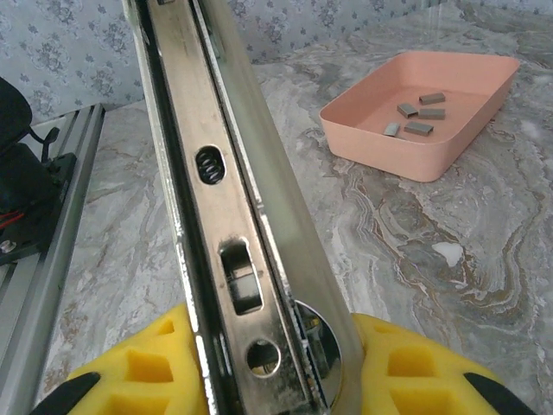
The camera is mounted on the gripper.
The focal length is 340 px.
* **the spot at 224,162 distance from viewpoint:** 80 mm
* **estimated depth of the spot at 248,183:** 78 mm
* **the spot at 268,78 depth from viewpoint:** 557 mm
